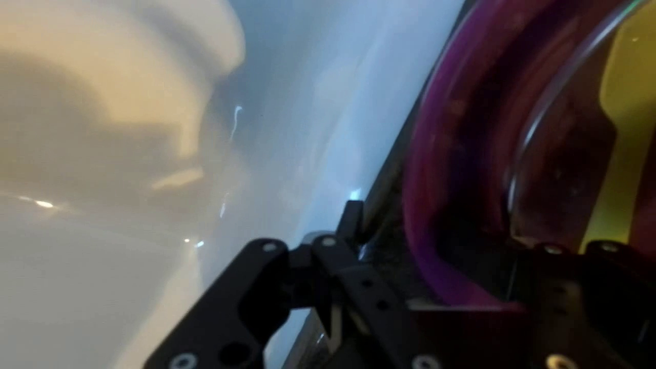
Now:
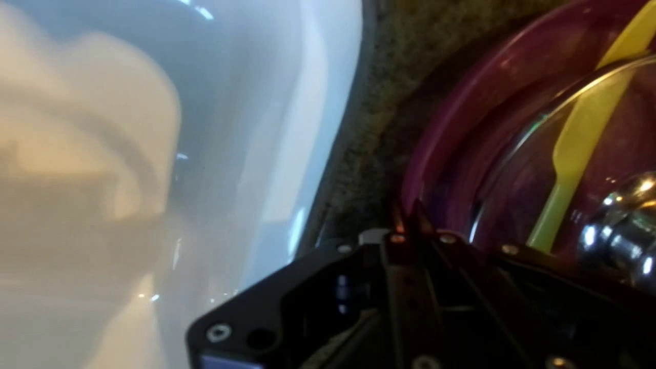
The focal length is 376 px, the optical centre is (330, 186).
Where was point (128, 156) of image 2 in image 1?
[189, 98]
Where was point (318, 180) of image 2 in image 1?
[395, 129]
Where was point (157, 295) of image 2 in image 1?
[202, 242]
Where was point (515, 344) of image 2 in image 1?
on the gripper
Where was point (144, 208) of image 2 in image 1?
[199, 153]
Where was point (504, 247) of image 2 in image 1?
on the gripper
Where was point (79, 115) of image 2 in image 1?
[146, 50]
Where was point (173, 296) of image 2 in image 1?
[217, 245]
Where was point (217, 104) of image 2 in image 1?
[284, 52]
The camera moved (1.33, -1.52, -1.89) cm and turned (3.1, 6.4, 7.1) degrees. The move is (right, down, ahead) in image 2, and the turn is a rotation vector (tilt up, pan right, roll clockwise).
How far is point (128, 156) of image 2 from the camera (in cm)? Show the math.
In image 1: (189, 98)
Lens distortion: small
Without the rotation = (189, 98) rotated by (-3.1, -6.4, -7.1) degrees = (131, 137)
Disparity in y = 137 - 156 = -19 px
Pixels from centre = 137 - 186 = -49 px
Depth = (focal length × move down - pixels from centre × move ahead) / disparity = (376 × (-1.52) - (-49) × (-1.89)) / (-19) = (-571.52 - 92.61) / (-19) = -664.13 / (-19) = 35.0 cm
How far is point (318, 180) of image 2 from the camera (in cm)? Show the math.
In image 1: (395, 129)
Lens distortion: small
Without the rotation = (395, 129) rotated by (-3.1, -6.4, -7.1) degrees = (346, 145)
Disparity in y = 145 - 180 = -35 px
Pixels from centre = 145 - 186 = -41 px
Depth = (focal length × move down - pixels from centre × move ahead) / disparity = (376 × (-1.52) - (-41) × (-1.89)) / (-35) = (-571.52 - 77.49) / (-35) = -649.01 / (-35) = 18.5 cm
